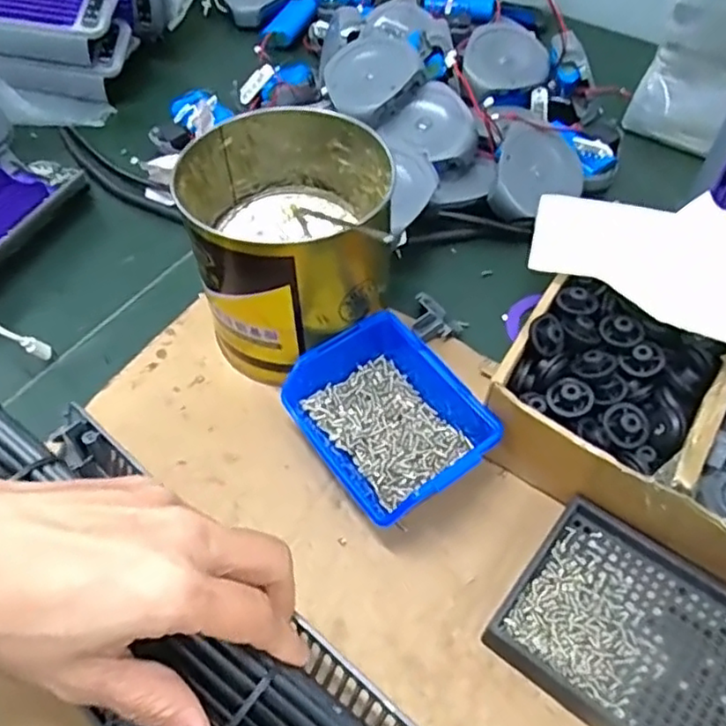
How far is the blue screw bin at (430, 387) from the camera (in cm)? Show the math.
Opposite edges: (332, 338), (449, 487)
True size: about 10.9 cm
Size in the image = sqrt((449 - 332)^2 + (487 - 338)^2) = 189 px
Focal length: about 660 px
Distance from the camera = focal length * true size / size in the image = 660 * 10.9 / 189 = 38.1 cm
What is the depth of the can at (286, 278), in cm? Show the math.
Opposite edges: (278, 108), (278, 385)
True size: about 17.4 cm
Size in the image = 385 - 108 = 277 px
Distance from the camera = focal length * true size / size in the image = 660 * 17.4 / 277 = 41.5 cm
